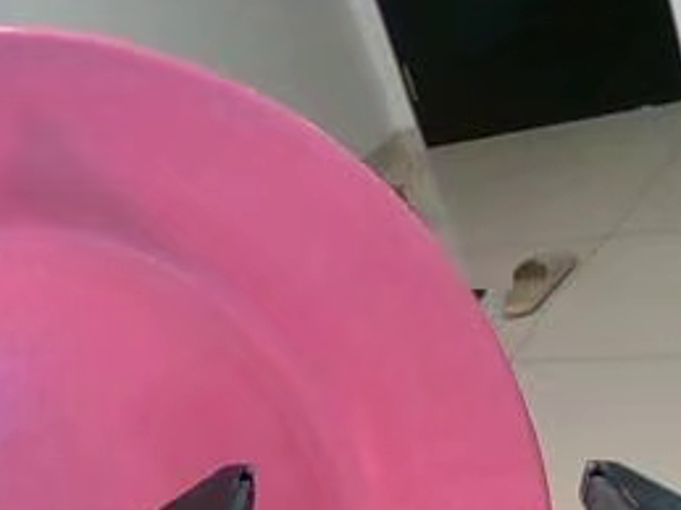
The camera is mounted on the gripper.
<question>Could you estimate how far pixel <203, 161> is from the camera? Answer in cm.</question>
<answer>~17.9 centimetres</answer>
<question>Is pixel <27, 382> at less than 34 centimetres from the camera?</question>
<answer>Yes</answer>
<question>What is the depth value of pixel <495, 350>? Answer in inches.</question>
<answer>~6.5 inches</answer>
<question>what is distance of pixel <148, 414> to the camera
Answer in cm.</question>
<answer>~18.2 centimetres</answer>
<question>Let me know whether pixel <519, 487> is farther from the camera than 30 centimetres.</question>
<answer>No</answer>
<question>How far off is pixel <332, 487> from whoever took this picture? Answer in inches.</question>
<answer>~7.0 inches</answer>
